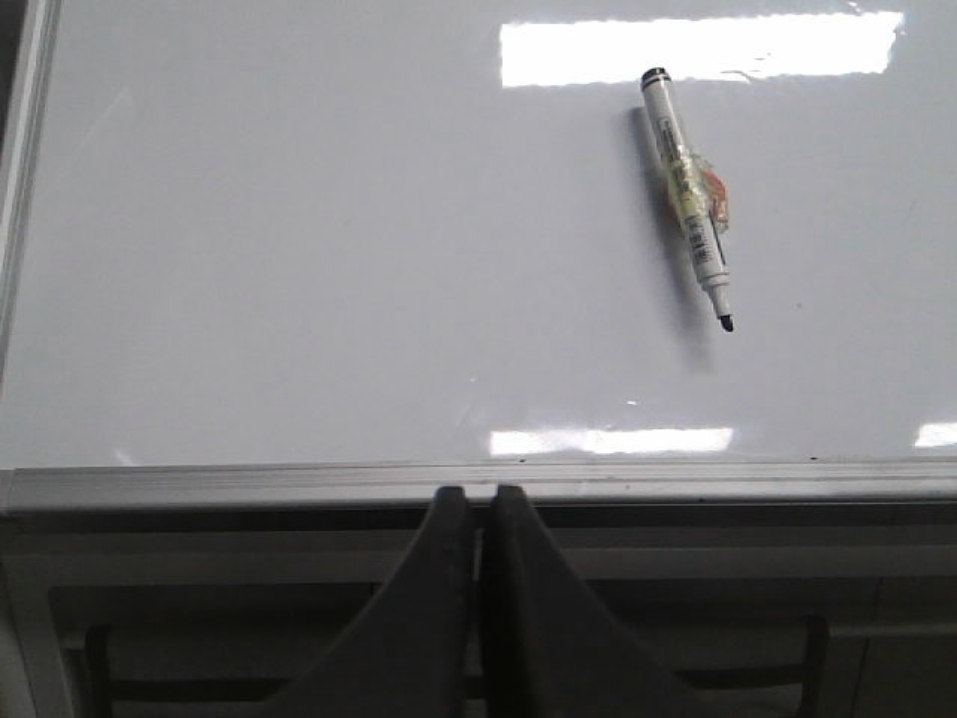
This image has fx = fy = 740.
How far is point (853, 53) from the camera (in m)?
0.405
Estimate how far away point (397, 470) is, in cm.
33.7
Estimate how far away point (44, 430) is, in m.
0.335
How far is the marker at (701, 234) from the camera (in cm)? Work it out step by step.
Actual size ≈ 13.4 cm
Endpoints: (647, 71), (732, 327)
Apparent size = √((732 - 647)² + (327 - 71)²) = 270 px
Distance = focal length × actual size / apparent size = 740 × 13.4 / 270 = 36.7 cm
